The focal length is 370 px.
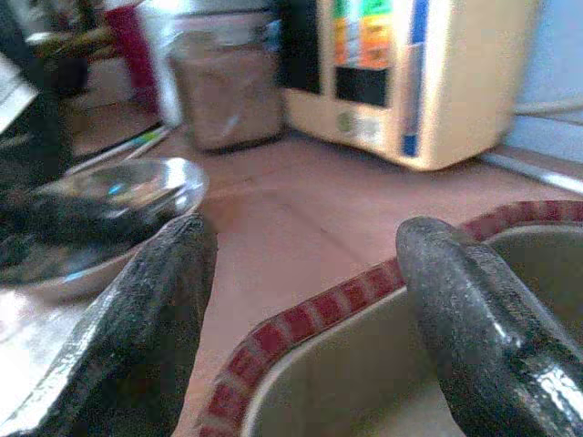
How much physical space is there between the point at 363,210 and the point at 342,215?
17mm

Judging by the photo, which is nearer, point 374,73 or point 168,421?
point 168,421

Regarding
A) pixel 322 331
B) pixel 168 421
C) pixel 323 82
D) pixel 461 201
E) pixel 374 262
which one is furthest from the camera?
pixel 323 82

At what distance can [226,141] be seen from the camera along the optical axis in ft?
1.350

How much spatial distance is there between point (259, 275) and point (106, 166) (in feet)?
0.588

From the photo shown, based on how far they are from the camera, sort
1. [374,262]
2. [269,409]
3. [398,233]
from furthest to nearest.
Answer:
[374,262], [269,409], [398,233]

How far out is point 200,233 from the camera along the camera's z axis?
8.8 centimetres

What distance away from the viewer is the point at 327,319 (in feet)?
0.646

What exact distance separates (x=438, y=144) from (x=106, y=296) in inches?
11.00

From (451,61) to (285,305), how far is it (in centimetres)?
20.5

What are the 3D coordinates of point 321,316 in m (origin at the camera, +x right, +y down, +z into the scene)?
(0.016, 0.056, 0.197)

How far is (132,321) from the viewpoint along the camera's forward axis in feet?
0.193

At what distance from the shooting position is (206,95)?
0.390 meters

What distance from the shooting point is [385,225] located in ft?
0.877

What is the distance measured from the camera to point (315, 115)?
0.400 metres

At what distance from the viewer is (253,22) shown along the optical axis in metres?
0.383

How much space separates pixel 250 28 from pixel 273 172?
0.155 m

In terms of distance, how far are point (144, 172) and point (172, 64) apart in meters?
0.168

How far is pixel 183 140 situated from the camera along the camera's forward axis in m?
0.483

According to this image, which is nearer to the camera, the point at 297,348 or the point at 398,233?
the point at 398,233

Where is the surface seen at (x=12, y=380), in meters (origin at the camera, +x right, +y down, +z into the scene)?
(-0.133, 0.080, 0.173)

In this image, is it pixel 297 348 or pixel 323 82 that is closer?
pixel 297 348

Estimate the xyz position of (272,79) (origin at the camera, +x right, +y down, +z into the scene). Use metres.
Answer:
(-0.020, -0.150, 0.410)
